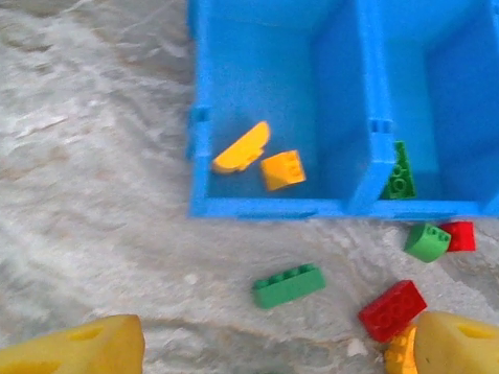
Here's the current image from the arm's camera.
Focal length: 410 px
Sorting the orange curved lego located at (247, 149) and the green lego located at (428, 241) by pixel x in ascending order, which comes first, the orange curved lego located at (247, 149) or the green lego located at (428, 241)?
The orange curved lego
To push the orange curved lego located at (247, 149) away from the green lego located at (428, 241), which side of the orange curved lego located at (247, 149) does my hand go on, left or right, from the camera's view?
Right
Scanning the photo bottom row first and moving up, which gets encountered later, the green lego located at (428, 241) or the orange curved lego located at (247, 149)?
The orange curved lego
